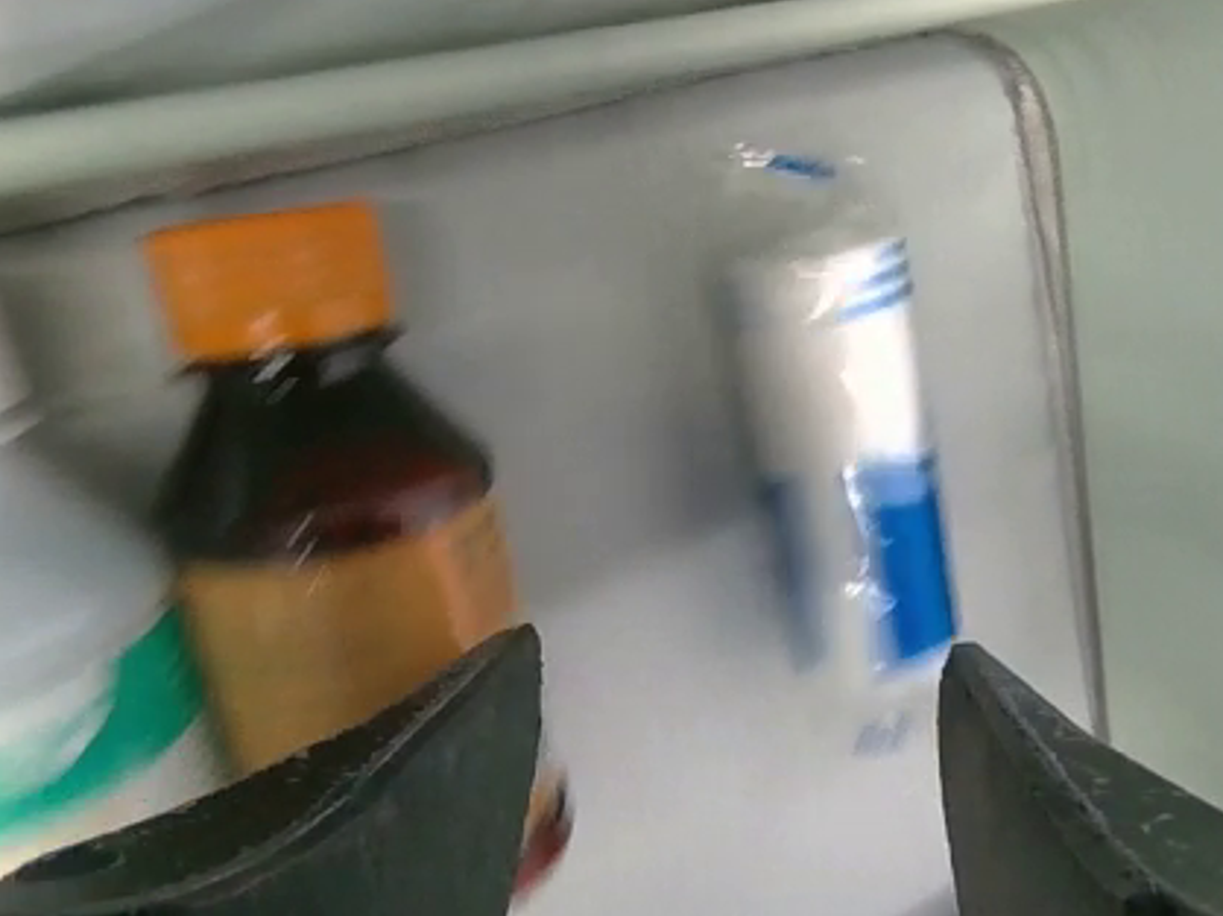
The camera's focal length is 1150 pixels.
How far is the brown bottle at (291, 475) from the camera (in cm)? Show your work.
Physical span: about 3.9 cm
Edges: (159, 514), (457, 428)
Span in pixels = sqrt((457 - 159)^2 + (514 - 428)^2) = 310 px
Distance from the camera = focal length * physical span / span in pixels = 1150 * 3.9 / 310 = 14.5 cm
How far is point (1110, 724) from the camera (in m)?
0.30
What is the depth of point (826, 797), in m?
0.25
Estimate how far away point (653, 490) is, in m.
0.22
